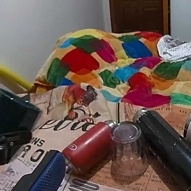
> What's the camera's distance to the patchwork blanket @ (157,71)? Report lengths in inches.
Depth: 34.0in.
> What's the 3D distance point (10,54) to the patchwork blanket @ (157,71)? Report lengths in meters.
It's about 1.194m.
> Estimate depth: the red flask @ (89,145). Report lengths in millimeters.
The red flask @ (89,145) sits about 381mm away.
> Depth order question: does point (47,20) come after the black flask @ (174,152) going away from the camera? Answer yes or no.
yes
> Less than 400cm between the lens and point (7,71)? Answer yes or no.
yes
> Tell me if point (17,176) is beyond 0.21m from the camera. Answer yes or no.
yes
